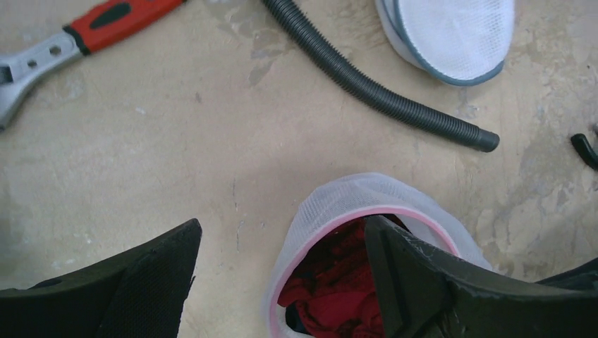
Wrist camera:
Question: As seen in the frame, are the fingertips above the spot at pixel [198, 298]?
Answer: Yes.

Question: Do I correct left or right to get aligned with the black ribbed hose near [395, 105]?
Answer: To center on the black ribbed hose near [395, 105], the arm must translate right.

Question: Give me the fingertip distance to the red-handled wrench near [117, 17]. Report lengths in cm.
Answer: Straight-line range from the fingertips to the red-handled wrench near [117, 17]: 26cm.

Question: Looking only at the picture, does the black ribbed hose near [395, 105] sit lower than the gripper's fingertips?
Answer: No.

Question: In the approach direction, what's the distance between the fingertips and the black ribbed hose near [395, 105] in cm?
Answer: The approach-axis offset between the TCP and the black ribbed hose near [395, 105] is 18cm.

